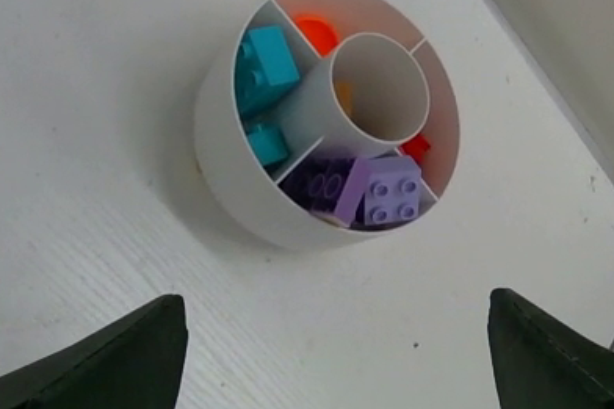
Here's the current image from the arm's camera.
What side-to-side motion aligns the claw with the dish at pixel (218, 144)? -> 6.9 cm left
